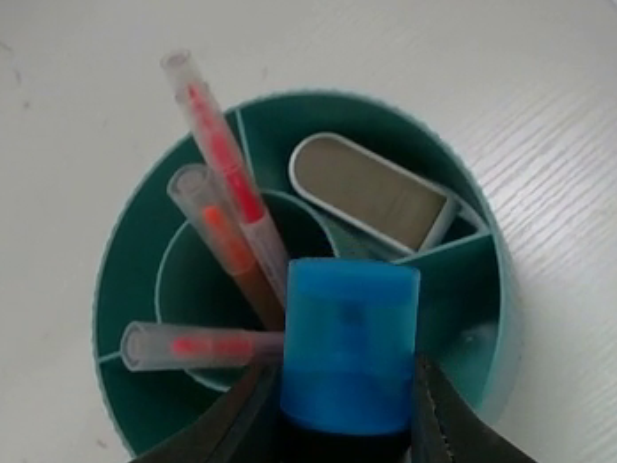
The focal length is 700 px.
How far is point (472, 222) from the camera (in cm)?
26.3
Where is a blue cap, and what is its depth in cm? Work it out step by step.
Pixel: (351, 307)
Endpoints: (344, 434), (355, 261)
Size in the image = sqrt((355 - 344)**2 + (434 - 261)**2) = 173 px
True size ~ 3.2 cm
Depth = focal length * true size / size in the image = 700 * 3.2 / 173 = 12.9 cm
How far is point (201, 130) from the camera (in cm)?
18.5
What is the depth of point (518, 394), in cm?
29.4
